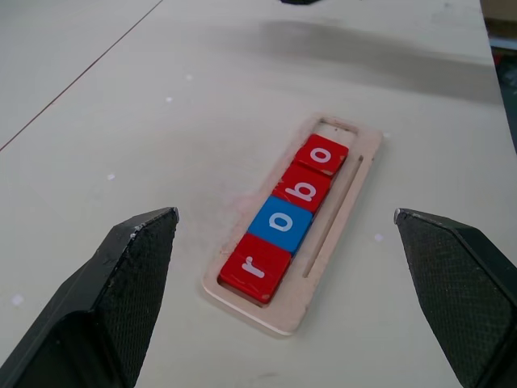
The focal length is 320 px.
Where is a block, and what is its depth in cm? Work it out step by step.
Location: (280, 222)
Endpoints: (259, 211), (304, 235)
Span in the image = √((304 - 259)² + (235 - 211)²) = 51 px
Physical span ≈ 3.1 cm
Distance = focal length · physical span / span in the image = 320 · 3.1 / 51 = 19.5 cm
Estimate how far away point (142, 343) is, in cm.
7.4
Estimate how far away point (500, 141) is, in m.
0.25
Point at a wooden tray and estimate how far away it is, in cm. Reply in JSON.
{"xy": [279, 317], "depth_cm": 16.7}
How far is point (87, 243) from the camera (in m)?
0.19
